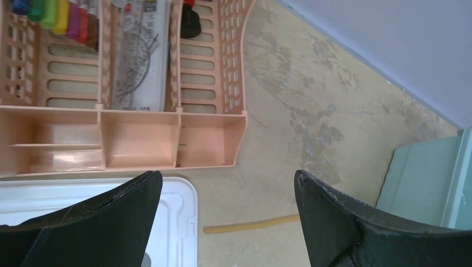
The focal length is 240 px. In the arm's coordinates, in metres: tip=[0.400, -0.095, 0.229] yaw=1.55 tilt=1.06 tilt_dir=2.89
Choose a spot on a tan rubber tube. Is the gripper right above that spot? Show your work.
Tan rubber tube: pixel (245, 226)
Going straight down, the gripper lands at: (177, 177)
Gap right in the picture: about 0.109 m
Gap up in the picture: about -0.075 m
Picture right, in the arm's axes = (cos(yaw), sin(yaw)) = (cos(1.55), sin(1.55)) = (0.021, 1.000)
Picture up, in the arm's axes = (-sin(yaw), cos(yaw)) = (-1.000, 0.021)
Move = gap right * picture right + gap up * picture up = 0.109 * (0.021, 1.000) + (-0.075) * (-1.000, 0.021) = (0.077, 0.107) m
Target = tip + move = (0.400, -0.095) + (0.077, 0.107) = (0.477, 0.012) m
Length of the move = sqrt(0.077^2 + 0.107^2) = 0.132 m
Lined up (within 0.02 m)? 0.132 >= 0.02, so no
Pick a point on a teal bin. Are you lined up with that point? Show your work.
Teal bin: pixel (427, 188)
Going straight down, the gripper lands at: (177, 177)
Gap right in the picture: about 0.406 m
Gap up in the picture: about -0.018 m
Picture right, in the arm's axes = (cos(yaw), sin(yaw)) = (cos(1.55), sin(1.55)) = (0.021, 1.000)
Picture up, in the arm's axes = (-sin(yaw), cos(yaw)) = (-1.000, 0.021)
Move = gap right * picture right + gap up * picture up = 0.406 * (0.021, 1.000) + (-0.018) * (-1.000, 0.021) = (0.027, 0.406) m
Target = tip + move = (0.400, -0.095) + (0.027, 0.406) = (0.427, 0.311) m
Length of the move = sqrt(0.027^2 + 0.406^2) = 0.407 m
Lined up (within 0.02 m)? 0.407 >= 0.02, so no
